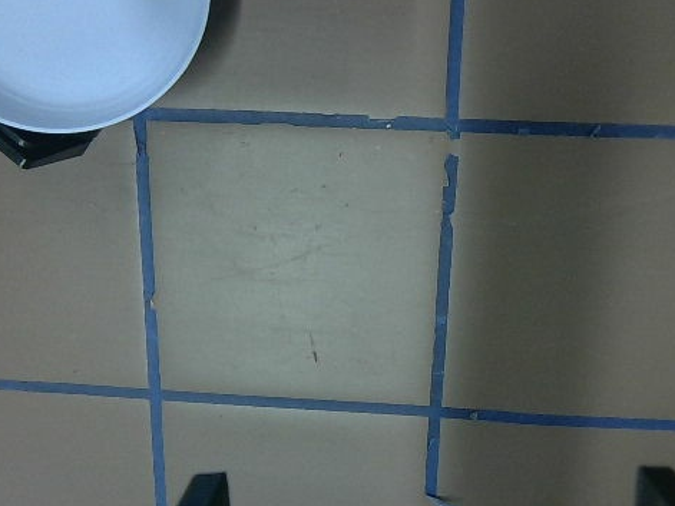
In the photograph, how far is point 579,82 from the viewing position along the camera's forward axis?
468 mm

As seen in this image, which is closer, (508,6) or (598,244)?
(508,6)

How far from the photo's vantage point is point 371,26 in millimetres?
476

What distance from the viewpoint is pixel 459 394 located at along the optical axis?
0.549 m

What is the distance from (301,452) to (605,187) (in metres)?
0.336

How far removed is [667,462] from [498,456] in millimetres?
141

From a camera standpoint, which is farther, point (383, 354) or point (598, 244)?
point (383, 354)

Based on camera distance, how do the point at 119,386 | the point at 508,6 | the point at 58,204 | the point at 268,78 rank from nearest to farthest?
the point at 508,6
the point at 268,78
the point at 58,204
the point at 119,386

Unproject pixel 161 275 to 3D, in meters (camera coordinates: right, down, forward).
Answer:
(-0.144, 0.019, 0.552)

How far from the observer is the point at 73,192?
0.541 m

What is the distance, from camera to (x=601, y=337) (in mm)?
520

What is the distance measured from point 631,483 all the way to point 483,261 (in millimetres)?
236

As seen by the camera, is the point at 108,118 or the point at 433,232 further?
the point at 433,232

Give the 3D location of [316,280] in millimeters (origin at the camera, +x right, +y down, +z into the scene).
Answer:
(-17, 22, 536)

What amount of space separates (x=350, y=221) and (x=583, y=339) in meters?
0.210

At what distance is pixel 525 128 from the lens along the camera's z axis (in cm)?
48.2

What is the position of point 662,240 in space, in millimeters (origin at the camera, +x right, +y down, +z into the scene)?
(248, -10, 491)

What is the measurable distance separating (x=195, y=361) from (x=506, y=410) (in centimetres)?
26.5

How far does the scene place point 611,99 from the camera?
46.8 centimetres

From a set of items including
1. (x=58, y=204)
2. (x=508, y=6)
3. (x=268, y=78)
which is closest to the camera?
(x=508, y=6)

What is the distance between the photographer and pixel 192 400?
582 mm

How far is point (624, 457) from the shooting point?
1.794ft

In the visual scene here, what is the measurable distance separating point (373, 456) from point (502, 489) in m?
0.115
